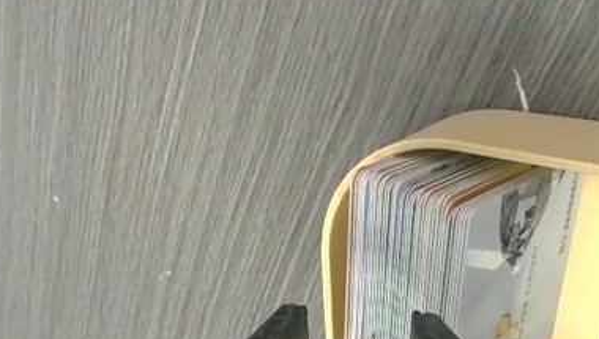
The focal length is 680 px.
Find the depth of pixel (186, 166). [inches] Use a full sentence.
Looking through the camera, pixel (186, 166) is about 10.7 inches away.
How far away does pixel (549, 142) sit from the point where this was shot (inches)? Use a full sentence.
Measured from the camera, pixel (549, 142) is 6.0 inches away.
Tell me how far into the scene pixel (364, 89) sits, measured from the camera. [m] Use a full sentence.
Seen from the camera, pixel (364, 89) lies at a depth of 0.214 metres.
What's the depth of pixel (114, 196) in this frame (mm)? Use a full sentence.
The estimated depth of pixel (114, 196) from the camera is 305 millimetres.
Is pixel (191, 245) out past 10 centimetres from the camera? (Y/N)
Y
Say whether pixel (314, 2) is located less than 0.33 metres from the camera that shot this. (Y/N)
Y
